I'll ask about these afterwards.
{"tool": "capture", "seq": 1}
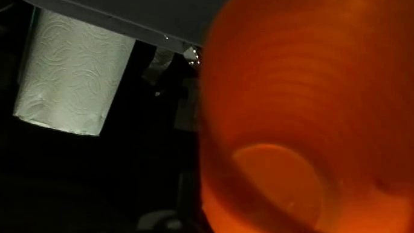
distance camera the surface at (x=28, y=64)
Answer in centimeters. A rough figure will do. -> 59 cm
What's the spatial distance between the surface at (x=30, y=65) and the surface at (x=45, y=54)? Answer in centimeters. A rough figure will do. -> 3 cm
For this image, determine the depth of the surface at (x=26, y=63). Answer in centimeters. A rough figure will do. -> 59 cm
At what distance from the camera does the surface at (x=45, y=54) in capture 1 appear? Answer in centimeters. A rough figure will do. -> 57 cm
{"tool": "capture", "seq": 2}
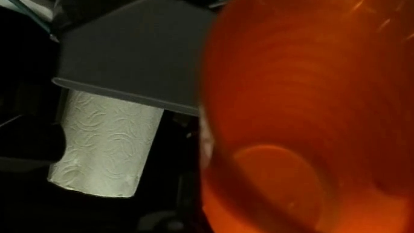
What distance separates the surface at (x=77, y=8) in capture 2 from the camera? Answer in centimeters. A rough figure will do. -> 31 cm
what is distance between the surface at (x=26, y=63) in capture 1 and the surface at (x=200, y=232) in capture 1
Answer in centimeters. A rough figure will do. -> 54 cm
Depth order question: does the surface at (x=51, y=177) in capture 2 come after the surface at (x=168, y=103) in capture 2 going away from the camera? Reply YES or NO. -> YES
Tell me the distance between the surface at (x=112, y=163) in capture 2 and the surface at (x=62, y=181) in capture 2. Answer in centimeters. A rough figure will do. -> 7 cm
